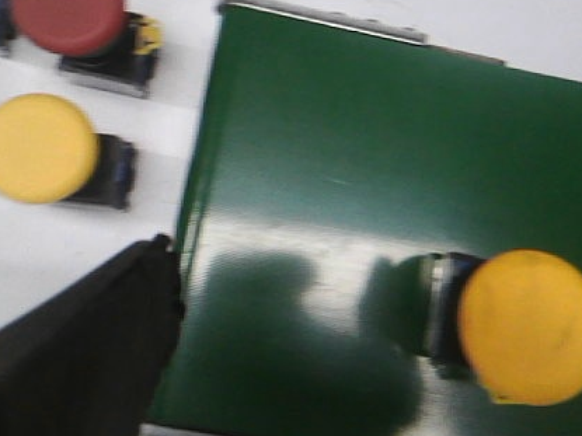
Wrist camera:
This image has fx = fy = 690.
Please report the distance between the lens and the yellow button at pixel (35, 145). 0.234 m
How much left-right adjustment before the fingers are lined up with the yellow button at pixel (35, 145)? 0.117 m left
